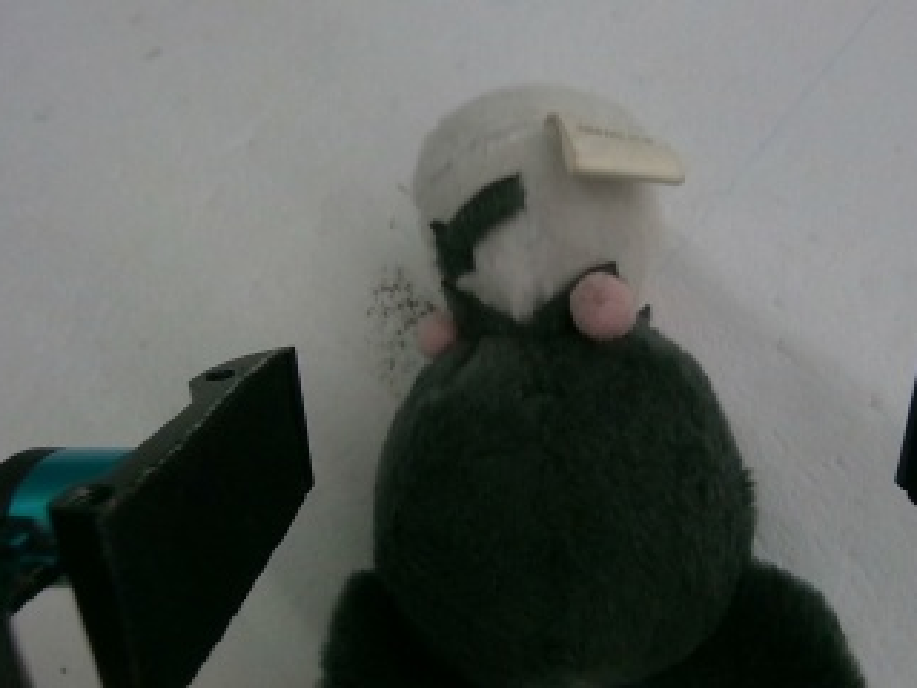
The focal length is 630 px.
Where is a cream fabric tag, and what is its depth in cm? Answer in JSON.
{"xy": [617, 147], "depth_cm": 9.3}
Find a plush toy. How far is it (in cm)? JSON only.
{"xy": [560, 474], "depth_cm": 8.5}
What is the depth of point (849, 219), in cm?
16.0
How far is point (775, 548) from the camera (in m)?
0.13
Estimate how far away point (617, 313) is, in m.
0.09
